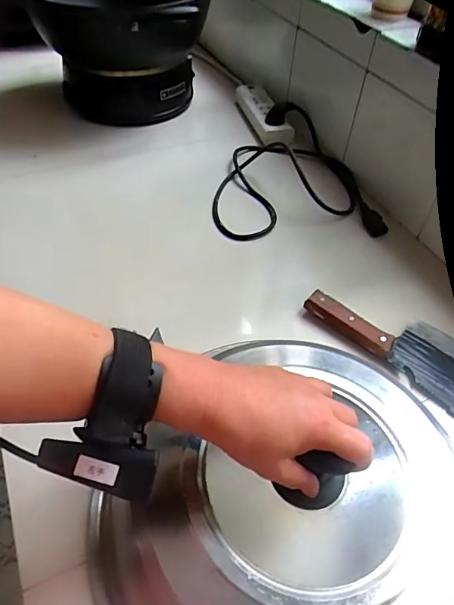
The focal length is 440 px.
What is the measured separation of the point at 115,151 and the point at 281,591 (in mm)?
754

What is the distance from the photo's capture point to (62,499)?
38.3 cm

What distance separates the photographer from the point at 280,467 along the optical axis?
287mm

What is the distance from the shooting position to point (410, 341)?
1.710 feet

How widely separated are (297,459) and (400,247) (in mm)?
464

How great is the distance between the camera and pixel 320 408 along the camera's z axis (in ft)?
0.97

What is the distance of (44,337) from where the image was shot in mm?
245

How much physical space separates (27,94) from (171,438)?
36.83 inches

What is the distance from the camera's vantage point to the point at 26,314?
0.24 meters

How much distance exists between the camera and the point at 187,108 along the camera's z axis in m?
0.94

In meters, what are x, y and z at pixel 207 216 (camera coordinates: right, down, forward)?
(-0.037, -0.164, 0.840)

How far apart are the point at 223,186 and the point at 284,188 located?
118 mm

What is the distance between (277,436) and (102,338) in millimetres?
124

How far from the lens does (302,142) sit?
2.796 feet

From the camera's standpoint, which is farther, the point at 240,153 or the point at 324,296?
the point at 240,153

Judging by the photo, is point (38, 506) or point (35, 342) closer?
point (35, 342)

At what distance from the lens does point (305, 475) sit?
305 mm

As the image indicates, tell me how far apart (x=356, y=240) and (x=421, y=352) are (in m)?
0.21

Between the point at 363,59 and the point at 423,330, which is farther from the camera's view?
the point at 363,59

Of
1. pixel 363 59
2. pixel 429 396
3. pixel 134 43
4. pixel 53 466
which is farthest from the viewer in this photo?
pixel 134 43

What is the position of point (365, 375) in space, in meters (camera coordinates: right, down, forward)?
(0.133, 0.070, 0.423)

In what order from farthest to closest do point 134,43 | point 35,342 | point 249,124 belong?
point 249,124 → point 134,43 → point 35,342

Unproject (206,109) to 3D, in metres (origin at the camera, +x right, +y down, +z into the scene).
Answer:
(-0.045, -0.418, 0.952)
